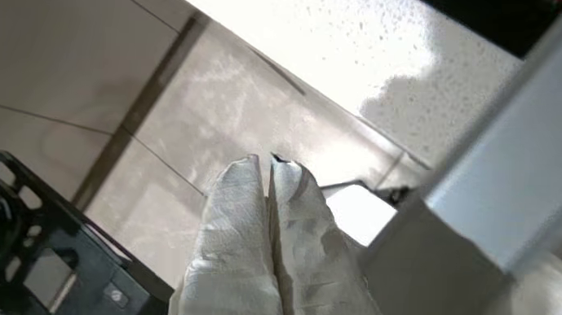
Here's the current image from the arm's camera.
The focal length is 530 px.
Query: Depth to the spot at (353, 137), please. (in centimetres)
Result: 120.7 cm
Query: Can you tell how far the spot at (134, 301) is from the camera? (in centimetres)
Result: 46.2 cm
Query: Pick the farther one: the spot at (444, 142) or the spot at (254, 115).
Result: the spot at (254, 115)
